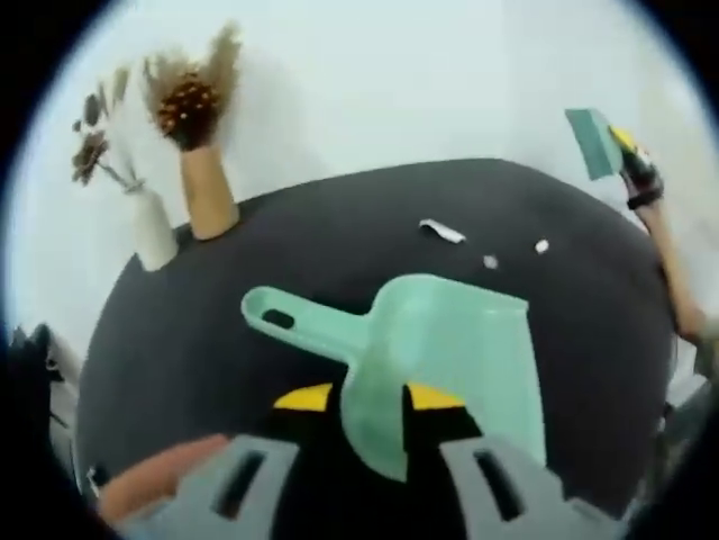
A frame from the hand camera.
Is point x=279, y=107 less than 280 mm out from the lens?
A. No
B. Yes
A.
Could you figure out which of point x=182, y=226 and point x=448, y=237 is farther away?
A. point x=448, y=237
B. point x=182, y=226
B.
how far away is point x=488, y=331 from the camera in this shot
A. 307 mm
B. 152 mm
B.
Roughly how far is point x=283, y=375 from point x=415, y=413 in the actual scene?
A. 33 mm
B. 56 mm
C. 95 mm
C.
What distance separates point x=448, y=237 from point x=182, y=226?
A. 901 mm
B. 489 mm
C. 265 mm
B.
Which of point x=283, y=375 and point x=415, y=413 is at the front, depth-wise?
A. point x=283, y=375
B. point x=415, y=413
B.
